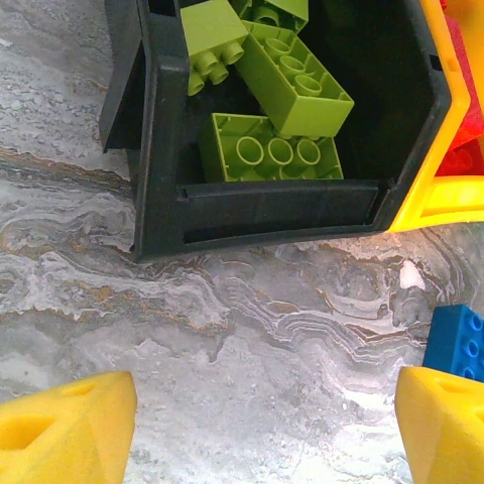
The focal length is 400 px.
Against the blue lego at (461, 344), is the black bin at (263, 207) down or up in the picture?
up

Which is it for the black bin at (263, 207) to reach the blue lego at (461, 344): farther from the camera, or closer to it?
farther

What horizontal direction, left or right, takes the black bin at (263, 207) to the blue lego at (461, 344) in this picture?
right

